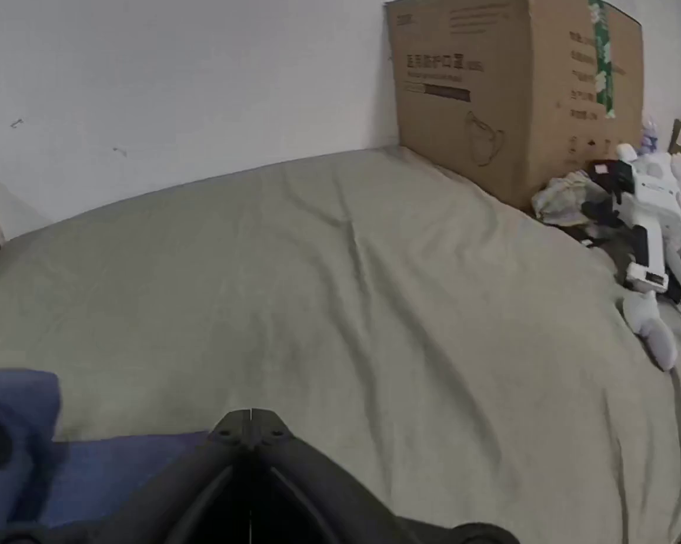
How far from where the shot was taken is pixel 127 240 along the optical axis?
63.6 centimetres

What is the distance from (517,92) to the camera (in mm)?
558

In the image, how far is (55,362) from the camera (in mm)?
327

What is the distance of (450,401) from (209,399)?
0.782 feet

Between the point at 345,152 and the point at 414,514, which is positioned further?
the point at 345,152

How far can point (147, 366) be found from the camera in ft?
1.103

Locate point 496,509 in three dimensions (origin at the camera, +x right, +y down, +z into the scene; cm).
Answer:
(13.8, 18.2, 21.0)

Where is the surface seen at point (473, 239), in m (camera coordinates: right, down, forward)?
(0.225, -0.052, 0.543)

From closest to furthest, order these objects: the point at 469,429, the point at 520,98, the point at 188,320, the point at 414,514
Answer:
the point at 414,514
the point at 469,429
the point at 188,320
the point at 520,98

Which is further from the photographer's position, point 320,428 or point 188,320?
point 188,320

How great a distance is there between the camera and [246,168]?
1.002 m

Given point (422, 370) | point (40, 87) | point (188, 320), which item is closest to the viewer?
point (422, 370)

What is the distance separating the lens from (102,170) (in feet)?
2.737

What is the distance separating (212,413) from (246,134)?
883 mm

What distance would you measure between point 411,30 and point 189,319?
0.963m

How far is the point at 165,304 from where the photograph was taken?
43.4cm

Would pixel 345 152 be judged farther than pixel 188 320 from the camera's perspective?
Yes

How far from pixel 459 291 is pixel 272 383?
269 mm

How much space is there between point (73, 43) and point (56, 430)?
3.425 feet

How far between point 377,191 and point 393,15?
0.642 metres

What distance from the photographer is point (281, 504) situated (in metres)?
0.070

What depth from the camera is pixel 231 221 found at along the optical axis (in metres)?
0.663

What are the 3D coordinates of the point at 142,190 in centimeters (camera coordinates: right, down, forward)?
(-62.1, -27.2, 91.6)
